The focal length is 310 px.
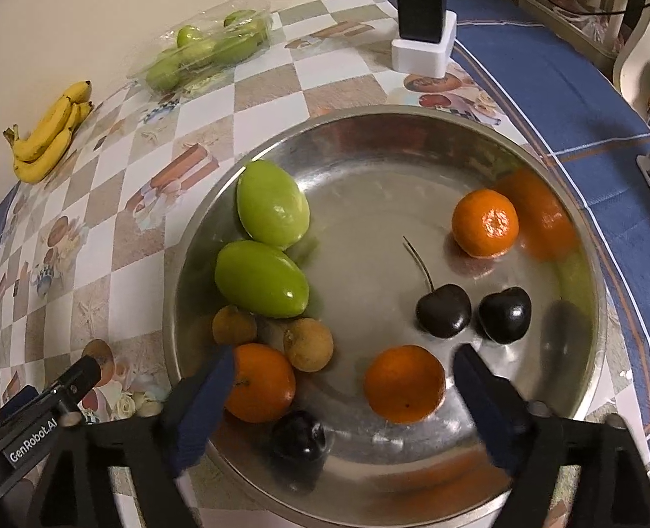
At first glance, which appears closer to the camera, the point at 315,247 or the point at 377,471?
the point at 377,471

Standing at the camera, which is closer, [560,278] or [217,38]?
[560,278]

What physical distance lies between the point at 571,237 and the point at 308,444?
0.170 m

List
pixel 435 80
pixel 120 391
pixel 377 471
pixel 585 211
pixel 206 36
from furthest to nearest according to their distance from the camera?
pixel 206 36, pixel 435 80, pixel 120 391, pixel 585 211, pixel 377 471

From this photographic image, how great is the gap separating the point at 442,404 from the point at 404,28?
0.921 feet

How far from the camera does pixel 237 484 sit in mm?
111

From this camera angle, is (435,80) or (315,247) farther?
(435,80)

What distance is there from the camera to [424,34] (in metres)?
0.195

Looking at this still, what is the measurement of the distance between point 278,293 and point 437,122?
0.137 m

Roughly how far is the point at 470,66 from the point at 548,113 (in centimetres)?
8.7

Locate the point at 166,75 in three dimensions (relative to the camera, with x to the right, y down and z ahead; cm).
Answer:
(-19.5, -22.6, 27.8)

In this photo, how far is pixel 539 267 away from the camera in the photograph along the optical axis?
14.1 cm

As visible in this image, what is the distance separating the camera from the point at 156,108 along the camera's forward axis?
29.6 cm

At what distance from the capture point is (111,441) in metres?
0.054

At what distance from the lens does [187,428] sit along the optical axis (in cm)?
6.7

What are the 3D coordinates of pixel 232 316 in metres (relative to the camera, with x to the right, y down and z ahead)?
(-0.049, 0.028, 0.156)

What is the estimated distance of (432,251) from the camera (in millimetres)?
166

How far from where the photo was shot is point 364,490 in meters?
0.118

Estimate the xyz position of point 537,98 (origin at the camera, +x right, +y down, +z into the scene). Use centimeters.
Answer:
(18.8, -15.0, 19.3)

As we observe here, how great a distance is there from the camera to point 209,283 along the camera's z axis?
0.172 m

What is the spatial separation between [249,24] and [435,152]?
0.835 feet

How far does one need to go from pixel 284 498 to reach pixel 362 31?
412 mm

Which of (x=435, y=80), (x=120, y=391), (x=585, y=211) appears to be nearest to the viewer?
(x=585, y=211)
